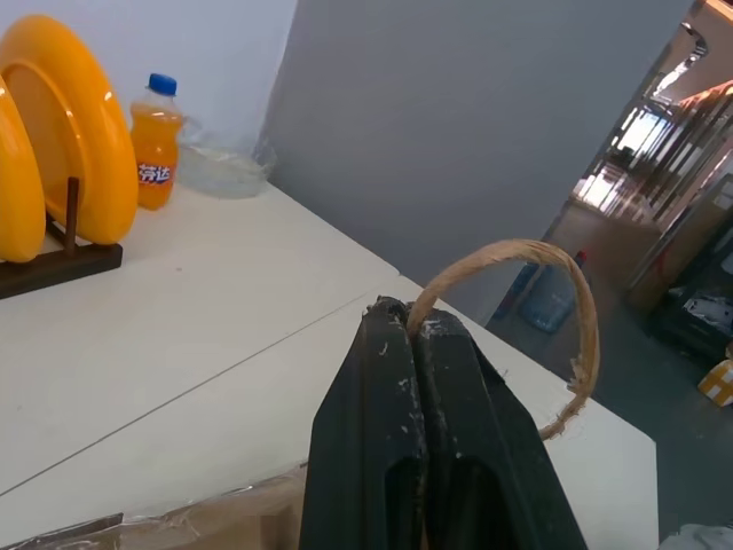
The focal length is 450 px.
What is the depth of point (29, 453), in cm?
26.9
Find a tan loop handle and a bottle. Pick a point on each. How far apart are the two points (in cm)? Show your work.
Tan loop handle: at (518, 249), depth ≈ 8.3 cm
Bottle: at (156, 115), depth ≈ 46.9 cm
Difference in the image plane ≈ 29.7 cm
Depth difference = 46.9 - 8.3 = 38.6 cm
Distance = √(difference in the image plane² + depth difference²) = √(29.7² + 38.6²) = 48.7 cm
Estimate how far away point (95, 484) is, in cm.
26.8
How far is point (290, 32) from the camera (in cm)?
72.4
